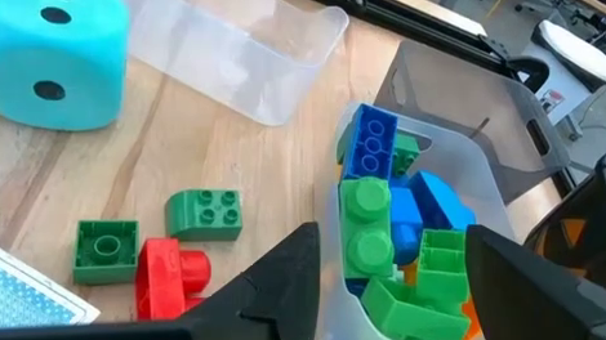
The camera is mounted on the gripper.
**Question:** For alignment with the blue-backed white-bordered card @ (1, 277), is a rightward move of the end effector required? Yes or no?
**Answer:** no

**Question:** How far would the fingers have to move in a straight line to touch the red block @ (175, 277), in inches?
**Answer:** 6.8 in

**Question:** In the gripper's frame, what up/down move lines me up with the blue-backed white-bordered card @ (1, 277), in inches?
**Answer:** down by 2.7 in

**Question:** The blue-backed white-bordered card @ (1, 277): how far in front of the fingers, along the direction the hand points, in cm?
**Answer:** 8.3 cm

